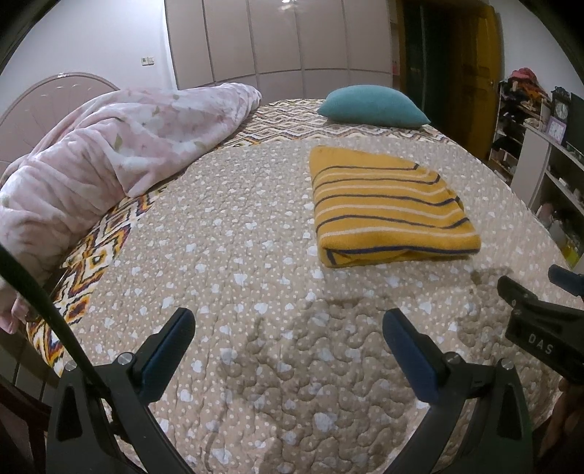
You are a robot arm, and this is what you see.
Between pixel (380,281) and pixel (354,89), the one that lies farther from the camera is pixel (354,89).
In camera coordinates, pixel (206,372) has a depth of 171 mm.
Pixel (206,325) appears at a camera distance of 210 mm.
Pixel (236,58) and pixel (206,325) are 2322 mm apart.
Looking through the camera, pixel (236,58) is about 1543 mm away.
